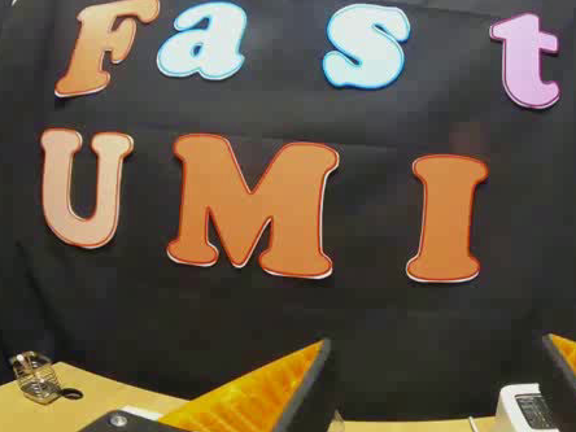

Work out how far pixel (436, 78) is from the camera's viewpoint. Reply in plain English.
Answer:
83.1 cm or so.
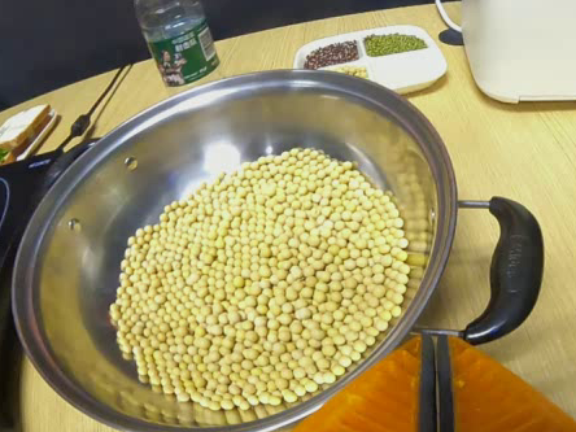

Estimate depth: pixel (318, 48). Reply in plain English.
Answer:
That's 43.8 cm.
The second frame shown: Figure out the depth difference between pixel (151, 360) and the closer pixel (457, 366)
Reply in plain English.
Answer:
10.0 cm.
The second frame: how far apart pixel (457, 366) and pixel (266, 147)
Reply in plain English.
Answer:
Roughly 22.2 cm.
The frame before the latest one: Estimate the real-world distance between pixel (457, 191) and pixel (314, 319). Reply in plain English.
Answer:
Best guess: 43.1 cm.
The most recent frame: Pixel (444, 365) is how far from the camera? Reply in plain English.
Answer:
11.6 cm.
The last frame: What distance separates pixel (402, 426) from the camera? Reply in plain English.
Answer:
Its depth is about 9.1 cm.
